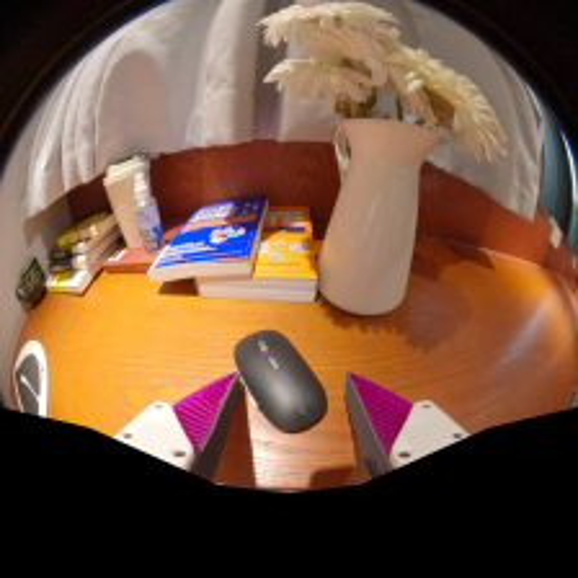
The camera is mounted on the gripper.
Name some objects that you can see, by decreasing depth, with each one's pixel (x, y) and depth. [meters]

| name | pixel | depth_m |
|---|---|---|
| red book | [125, 259] | 0.316 |
| yellow book | [287, 256] | 0.289 |
| blue book | [223, 238] | 0.287 |
| clear spray bottle | [145, 210] | 0.273 |
| white paper cup | [119, 176] | 0.239 |
| white pitcher vase | [367, 246] | 0.220 |
| black computer mouse | [277, 378] | 0.177 |

